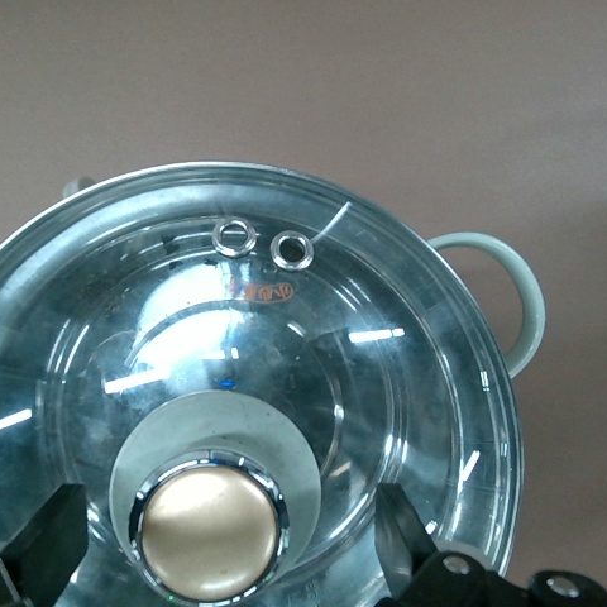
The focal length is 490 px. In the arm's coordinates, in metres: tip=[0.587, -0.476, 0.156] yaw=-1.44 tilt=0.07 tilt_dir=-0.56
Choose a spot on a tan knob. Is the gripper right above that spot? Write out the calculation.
Tan knob: at (210, 525)
Where the gripper would land: (232, 494)
Error right in the image ≈ -0.006 m
Error up in the image ≈ 0.001 m
Image right, in the arm's axes = (cos(yaw), sin(yaw)) = (cos(-1.44), sin(-1.44)) = (0.130, -0.991)
Image up, in the arm's axes = (-sin(yaw), cos(yaw)) = (0.991, 0.130)
Move = error right · image right + error up · image up = -0.006 · (0.130, -0.991) + 0.001 · (0.991, 0.130) = (0.000, 0.006) m
Target = tip + move = (0.587, -0.476) + (0.000, 0.006) = (0.587, -0.470) m
Length of the move = √(0.000² + 0.006²) = 0.006 m
Lined up (within 0.02 m)? 0.006 < 0.02, so yes
